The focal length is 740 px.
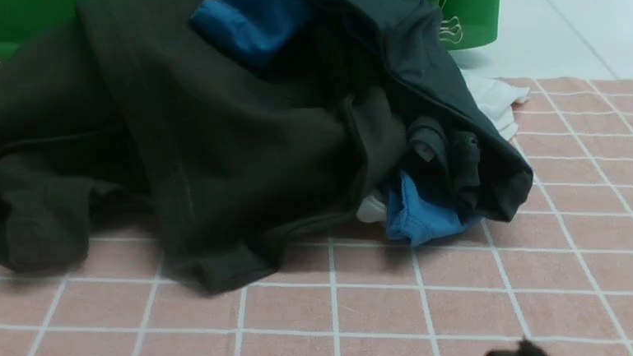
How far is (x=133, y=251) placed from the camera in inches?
16.11

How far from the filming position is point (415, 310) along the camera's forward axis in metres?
0.370

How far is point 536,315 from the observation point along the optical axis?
1.210ft

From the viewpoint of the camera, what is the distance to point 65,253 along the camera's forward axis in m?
0.399

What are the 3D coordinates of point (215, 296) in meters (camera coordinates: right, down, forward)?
(-0.052, 0.061, 0.379)

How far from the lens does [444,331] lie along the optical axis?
0.356 meters

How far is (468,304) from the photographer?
0.375 metres

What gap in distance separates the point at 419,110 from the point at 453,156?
0.115 ft

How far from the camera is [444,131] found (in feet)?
1.453

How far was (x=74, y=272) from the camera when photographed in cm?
39.3

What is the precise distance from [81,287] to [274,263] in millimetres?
100

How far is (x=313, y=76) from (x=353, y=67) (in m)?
0.029

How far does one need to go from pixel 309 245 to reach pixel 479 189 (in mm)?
105

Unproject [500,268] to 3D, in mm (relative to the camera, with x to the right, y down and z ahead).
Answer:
(99, 49, 402)

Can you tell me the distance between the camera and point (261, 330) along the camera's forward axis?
35.3cm

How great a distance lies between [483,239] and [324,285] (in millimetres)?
103

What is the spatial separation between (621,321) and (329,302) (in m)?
0.143

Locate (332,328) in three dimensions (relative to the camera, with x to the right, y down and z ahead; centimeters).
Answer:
(0.8, 7.2, 35.6)
